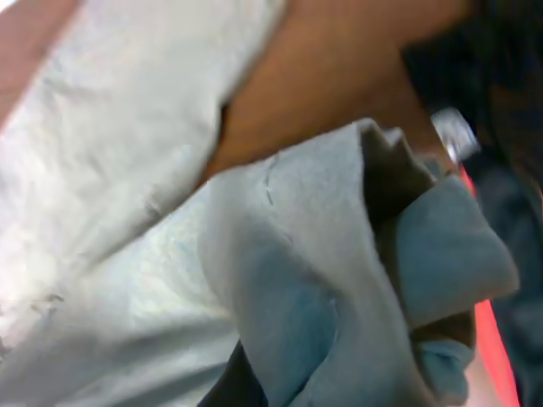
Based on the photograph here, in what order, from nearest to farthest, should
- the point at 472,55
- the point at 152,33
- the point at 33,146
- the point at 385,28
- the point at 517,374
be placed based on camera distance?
the point at 517,374
the point at 472,55
the point at 385,28
the point at 152,33
the point at 33,146

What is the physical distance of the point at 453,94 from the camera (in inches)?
10.34

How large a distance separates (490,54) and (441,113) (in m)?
0.050

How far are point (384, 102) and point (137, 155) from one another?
24.8 centimetres

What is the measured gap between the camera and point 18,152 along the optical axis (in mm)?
458

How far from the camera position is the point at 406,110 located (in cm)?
28.0

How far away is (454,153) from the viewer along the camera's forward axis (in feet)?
0.852

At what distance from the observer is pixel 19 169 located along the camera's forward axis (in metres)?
0.453

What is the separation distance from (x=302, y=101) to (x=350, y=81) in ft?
0.139

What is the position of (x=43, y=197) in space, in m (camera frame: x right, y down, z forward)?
(-0.268, -0.007, 0.432)

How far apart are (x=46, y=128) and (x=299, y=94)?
319mm

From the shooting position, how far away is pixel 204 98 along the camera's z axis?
0.354m

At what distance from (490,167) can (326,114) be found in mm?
129

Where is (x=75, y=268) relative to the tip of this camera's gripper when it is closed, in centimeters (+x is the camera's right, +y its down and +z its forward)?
(-21.4, 3.6, 30.5)

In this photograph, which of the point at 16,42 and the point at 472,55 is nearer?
the point at 472,55

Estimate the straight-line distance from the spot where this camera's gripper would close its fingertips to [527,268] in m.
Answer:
0.213

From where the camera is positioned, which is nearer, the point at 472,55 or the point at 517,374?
the point at 517,374

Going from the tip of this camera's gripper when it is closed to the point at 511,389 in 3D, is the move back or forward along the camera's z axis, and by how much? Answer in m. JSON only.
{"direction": "forward", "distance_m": 0.139}

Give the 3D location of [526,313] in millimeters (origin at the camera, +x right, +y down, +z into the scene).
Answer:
(164, 71, 232)

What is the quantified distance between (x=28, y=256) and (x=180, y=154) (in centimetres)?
23.9

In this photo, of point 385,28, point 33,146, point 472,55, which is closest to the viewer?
point 472,55

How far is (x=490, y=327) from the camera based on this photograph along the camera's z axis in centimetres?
24.2

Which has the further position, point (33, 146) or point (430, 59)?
point (33, 146)

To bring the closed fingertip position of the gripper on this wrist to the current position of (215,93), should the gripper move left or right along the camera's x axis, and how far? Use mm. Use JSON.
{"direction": "left", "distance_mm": 54}

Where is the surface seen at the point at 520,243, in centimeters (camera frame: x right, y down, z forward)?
(16.1, 2.6, 23.3)

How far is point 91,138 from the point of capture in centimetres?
41.0

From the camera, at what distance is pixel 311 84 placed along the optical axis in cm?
31.2
